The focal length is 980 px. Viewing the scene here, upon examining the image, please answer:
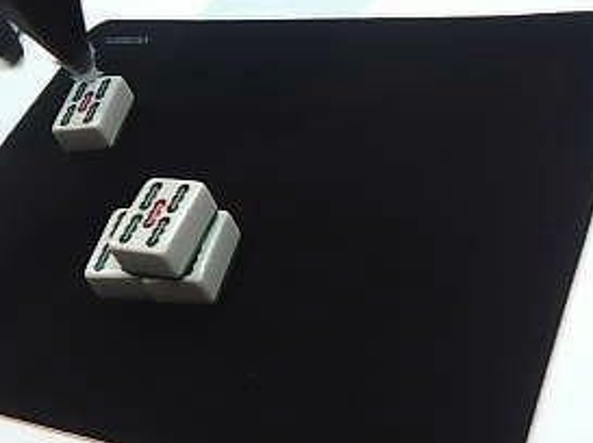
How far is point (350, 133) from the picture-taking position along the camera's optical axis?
1.698 ft

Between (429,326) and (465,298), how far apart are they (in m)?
0.020

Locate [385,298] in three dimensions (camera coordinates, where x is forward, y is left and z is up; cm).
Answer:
(43.6, -3.9, -3.4)

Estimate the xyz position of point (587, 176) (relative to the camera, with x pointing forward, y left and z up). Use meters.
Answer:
(0.444, -0.130, 0.020)

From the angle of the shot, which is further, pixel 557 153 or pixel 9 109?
pixel 9 109

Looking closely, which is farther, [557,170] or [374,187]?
[374,187]

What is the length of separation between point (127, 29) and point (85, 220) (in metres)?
0.179

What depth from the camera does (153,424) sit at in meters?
0.433

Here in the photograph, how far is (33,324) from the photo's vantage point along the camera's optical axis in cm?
50.0

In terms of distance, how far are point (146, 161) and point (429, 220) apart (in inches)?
7.08

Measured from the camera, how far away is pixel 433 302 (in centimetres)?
42.6

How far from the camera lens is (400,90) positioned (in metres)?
0.527

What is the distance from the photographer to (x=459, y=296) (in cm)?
42.4

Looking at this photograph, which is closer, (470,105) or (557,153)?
(557,153)

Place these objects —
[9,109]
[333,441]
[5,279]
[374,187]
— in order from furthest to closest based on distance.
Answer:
[9,109], [5,279], [374,187], [333,441]

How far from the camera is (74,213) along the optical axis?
54.9cm

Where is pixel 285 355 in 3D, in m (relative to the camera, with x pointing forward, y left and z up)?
(0.434, 0.005, -0.058)

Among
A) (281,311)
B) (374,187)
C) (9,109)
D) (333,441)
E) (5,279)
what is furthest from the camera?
(9,109)

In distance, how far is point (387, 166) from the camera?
492mm

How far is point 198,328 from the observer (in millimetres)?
461

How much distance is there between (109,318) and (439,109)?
0.197m

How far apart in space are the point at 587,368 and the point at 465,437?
2.12 inches

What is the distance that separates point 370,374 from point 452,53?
0.204 m
